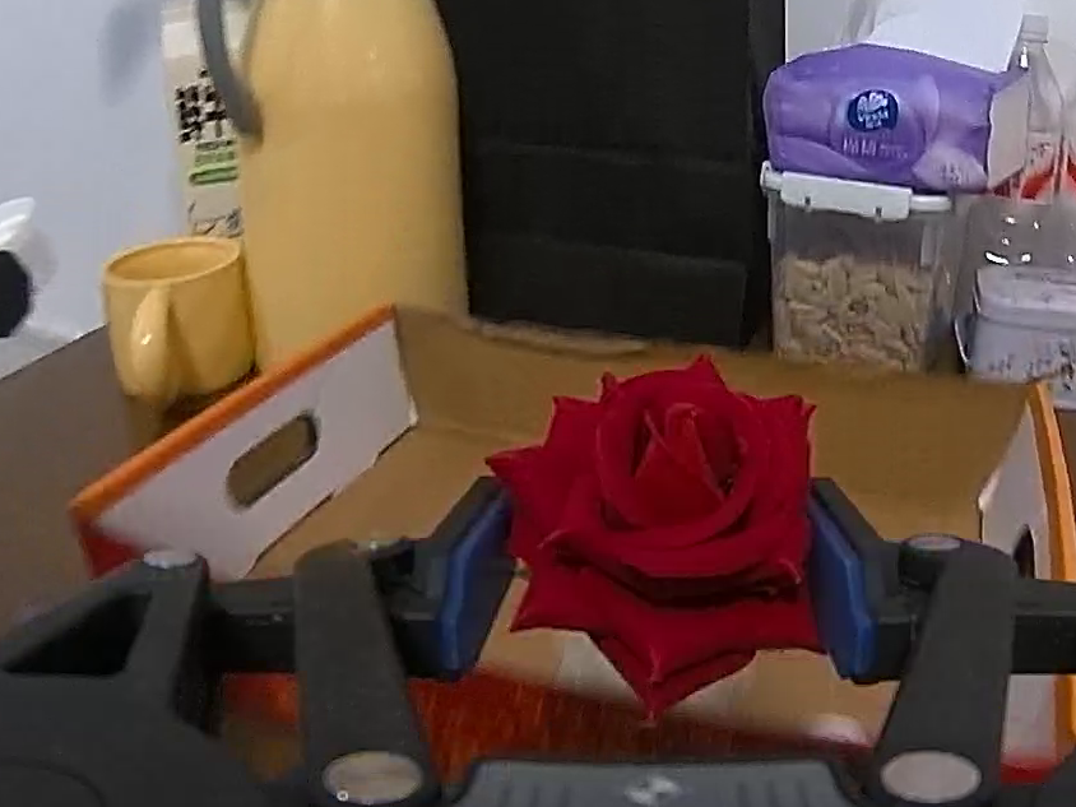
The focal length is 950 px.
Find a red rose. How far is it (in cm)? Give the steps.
Location: (664, 497)
Endpoints: (641, 375), (689, 694)
Size in the image = √((689 − 641)² + (694 − 375)²) = 323 px
True size ≈ 4.5 cm
Distance from the camera = focal length × true size / size in the image = 950 × 4.5 / 323 = 13.2 cm
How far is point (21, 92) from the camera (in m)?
0.91
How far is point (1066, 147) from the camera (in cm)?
57.2
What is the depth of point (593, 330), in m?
0.63
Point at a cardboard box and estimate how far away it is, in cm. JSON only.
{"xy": [367, 434], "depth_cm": 45.7}
